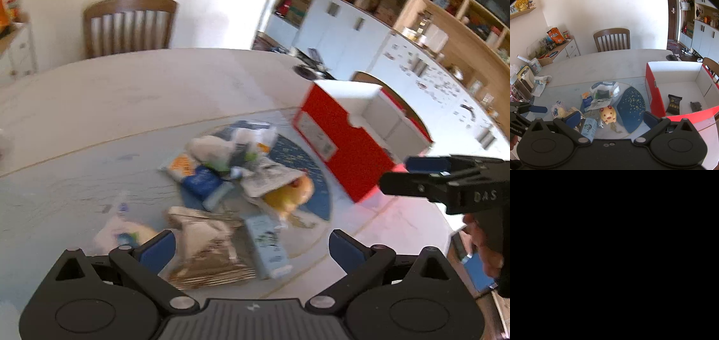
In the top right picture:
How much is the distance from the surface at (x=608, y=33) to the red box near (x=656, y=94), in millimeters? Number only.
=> 1109
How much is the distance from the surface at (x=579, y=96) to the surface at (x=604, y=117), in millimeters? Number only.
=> 198
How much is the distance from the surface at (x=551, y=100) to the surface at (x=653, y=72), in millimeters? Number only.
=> 492
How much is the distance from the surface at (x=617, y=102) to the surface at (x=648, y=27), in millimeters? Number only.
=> 1166
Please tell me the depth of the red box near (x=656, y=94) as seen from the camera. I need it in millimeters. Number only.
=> 248
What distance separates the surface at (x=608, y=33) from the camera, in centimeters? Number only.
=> 108
